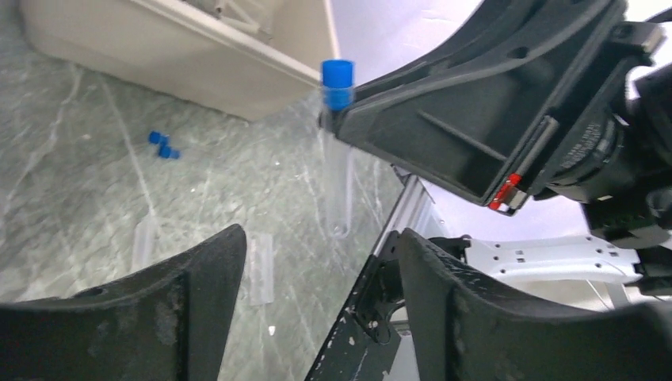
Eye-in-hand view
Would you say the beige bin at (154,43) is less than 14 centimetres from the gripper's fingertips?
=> no
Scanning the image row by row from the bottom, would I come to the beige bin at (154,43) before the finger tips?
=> no
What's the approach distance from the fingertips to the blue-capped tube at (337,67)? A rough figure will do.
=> 3 centimetres
